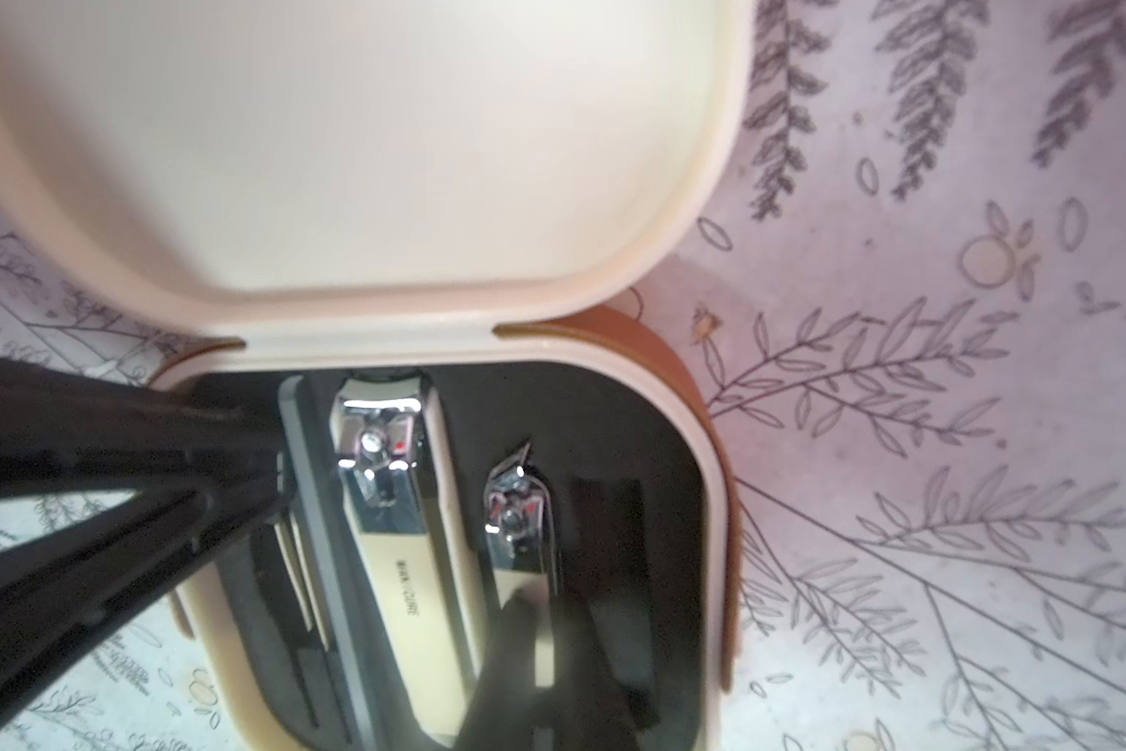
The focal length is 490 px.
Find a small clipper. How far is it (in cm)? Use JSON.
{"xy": [387, 418], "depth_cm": 8.4}
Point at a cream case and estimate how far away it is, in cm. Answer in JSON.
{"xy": [354, 144], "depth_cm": 7.0}
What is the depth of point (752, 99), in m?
0.073
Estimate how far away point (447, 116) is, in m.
0.068
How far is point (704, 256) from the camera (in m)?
0.082
